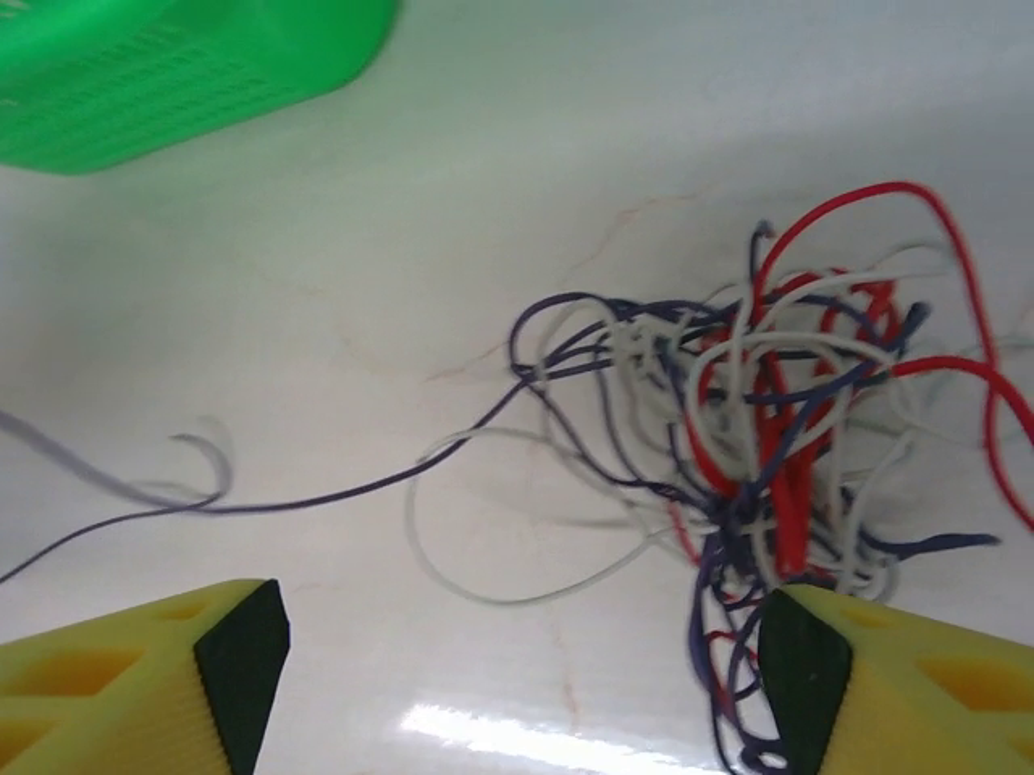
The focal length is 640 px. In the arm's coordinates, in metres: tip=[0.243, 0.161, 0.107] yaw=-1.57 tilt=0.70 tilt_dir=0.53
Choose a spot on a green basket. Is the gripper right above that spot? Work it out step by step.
Green basket: at (109, 81)
Where the gripper would land: (651, 545)
Gap right in the image ≈ -0.157 m
Gap up in the image ≈ 0.143 m
Image right, in the arm's axes = (cos(yaw), sin(yaw)) = (cos(-1.57), sin(-1.57)) = (0.001, -1.000)
Image up, in the arm's axes = (-sin(yaw), cos(yaw)) = (1.000, 0.001)
Move = gap right · image right + gap up · image up = -0.157 · (0.001, -1.000) + 0.143 · (1.000, 0.001) = (0.143, 0.157) m
Goal = tip + move = (0.243, 0.161) + (0.143, 0.157) = (0.386, 0.318) m
Distance to move = √(0.143² + 0.157²) = 0.212 m
Lined up (within 0.02 m)? 0.212 ≥ 0.02, so no
